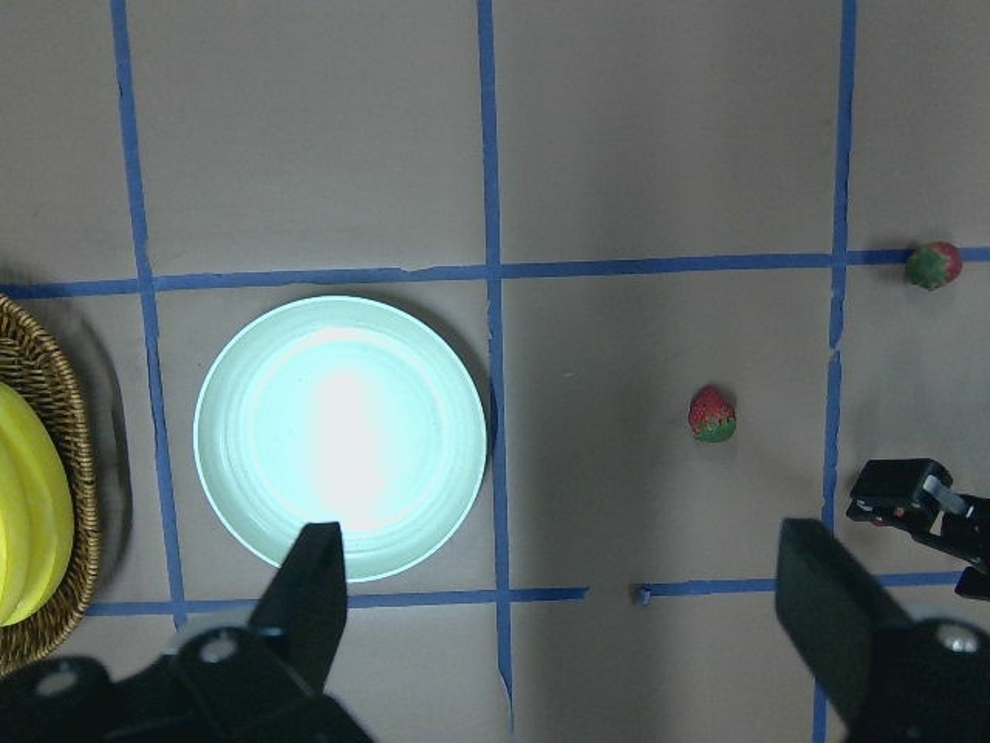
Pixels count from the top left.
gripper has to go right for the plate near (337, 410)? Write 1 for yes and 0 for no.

0

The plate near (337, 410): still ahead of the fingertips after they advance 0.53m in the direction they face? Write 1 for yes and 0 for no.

0

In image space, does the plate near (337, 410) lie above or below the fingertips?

above

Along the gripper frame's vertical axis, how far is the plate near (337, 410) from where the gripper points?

0.061m down

